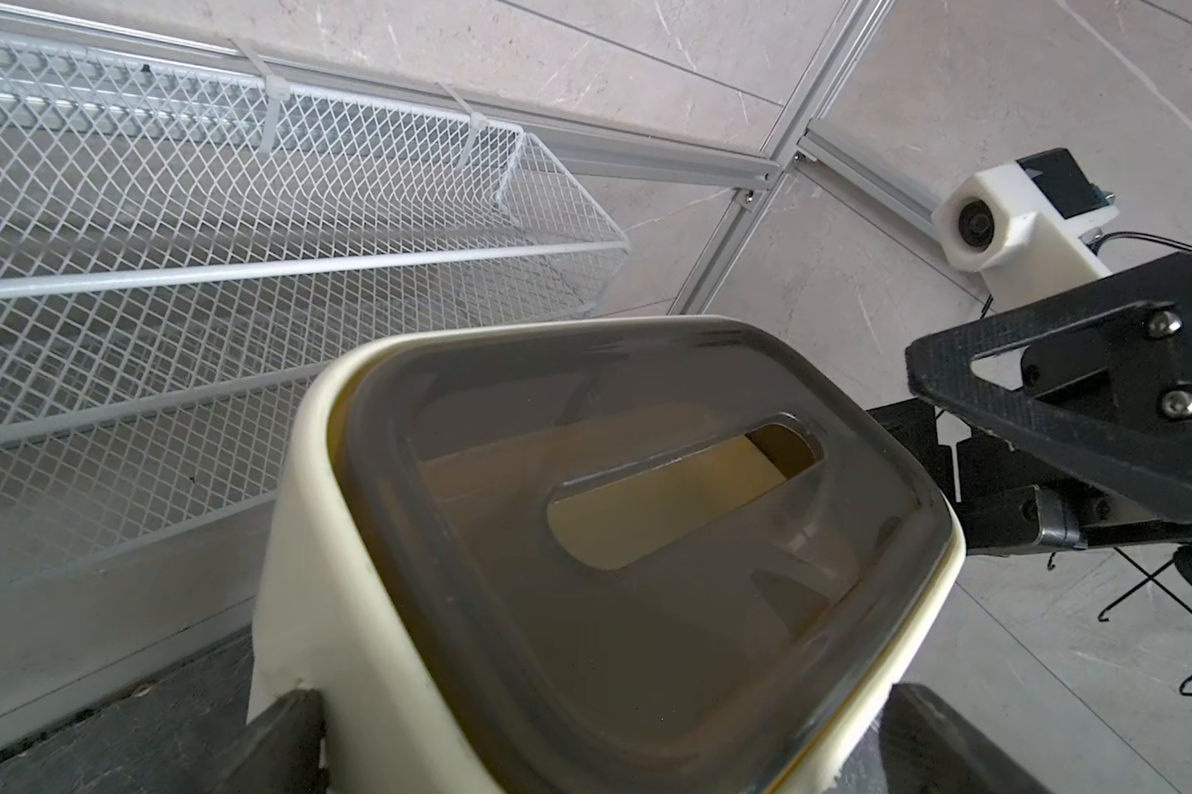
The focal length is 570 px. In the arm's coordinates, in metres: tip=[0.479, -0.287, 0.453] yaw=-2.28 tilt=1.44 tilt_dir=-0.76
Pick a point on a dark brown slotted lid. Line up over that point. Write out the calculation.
Dark brown slotted lid: at (544, 603)
Where the gripper would land: (609, 726)
Gap right in the picture ~ -0.015 m
Gap up in the picture ~ 0.013 m
Picture right, in the arm's axes = (cos(yaw), sin(yaw)) = (cos(-2.28), sin(-2.28)) = (-0.651, -0.759)
Picture up, in the arm's axes = (-sin(yaw), cos(yaw)) = (0.759, -0.651)
Move = gap right * picture right + gap up * picture up = -0.015 * (-0.651, -0.759) + 0.013 * (0.759, -0.651) = (0.020, 0.003) m
Target = tip + move = (0.479, -0.287) + (0.020, 0.003) = (0.499, -0.284) m
Distance to move = sqrt(0.020**2 + 0.003**2) = 0.02022 m
Lined up already (within 0.02 m)? 0.02022 >= 0.02, so no
